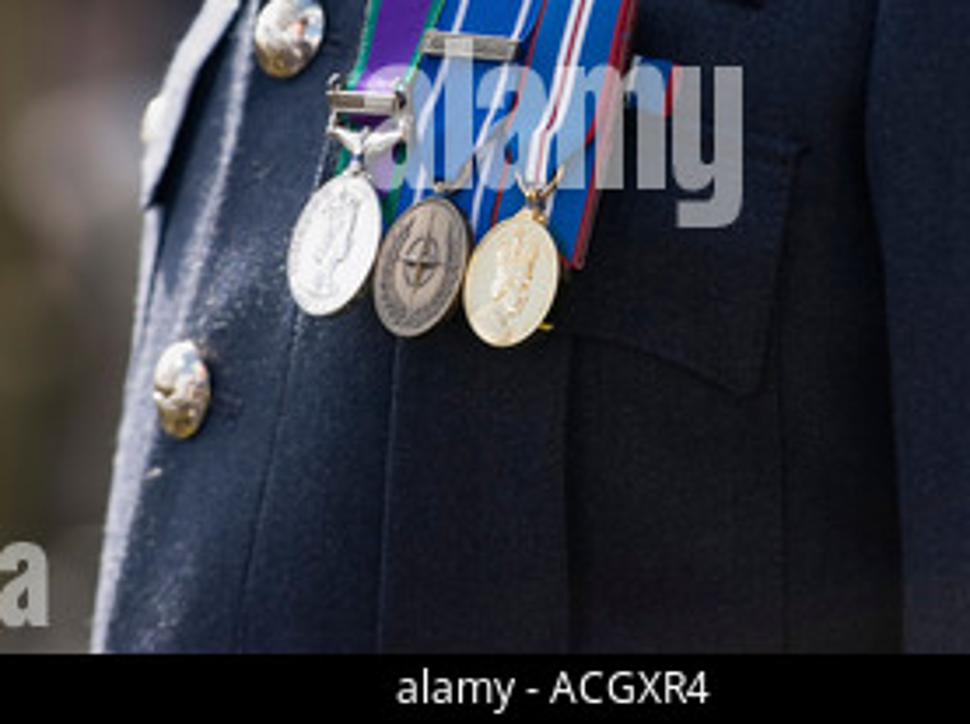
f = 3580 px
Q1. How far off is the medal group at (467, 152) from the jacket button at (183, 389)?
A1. My estimate is 104 mm.

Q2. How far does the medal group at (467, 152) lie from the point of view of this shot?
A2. Close to 867 mm.

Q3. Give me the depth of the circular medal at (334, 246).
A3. Roughly 869 mm from the viewpoint.

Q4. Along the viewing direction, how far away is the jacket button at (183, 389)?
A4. Close to 910 mm.

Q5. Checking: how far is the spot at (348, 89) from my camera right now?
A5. The depth is 889 mm.

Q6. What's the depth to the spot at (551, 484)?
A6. It's about 836 mm away.

